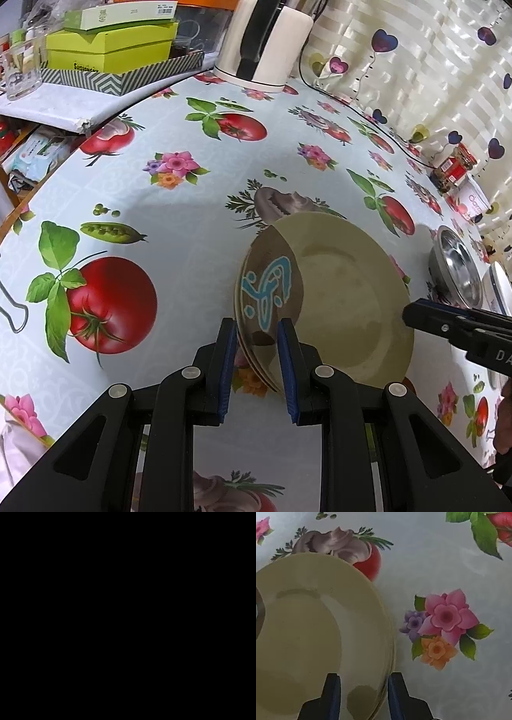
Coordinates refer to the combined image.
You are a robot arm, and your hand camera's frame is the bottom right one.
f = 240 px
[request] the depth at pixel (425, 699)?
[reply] 14.3 centimeters
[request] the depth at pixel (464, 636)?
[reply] 15.2 centimeters
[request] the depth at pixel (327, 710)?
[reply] 8.5 centimeters
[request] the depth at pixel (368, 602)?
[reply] 14.2 centimeters
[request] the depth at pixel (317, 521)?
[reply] 22.8 centimeters
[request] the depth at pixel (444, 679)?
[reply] 14.5 centimeters
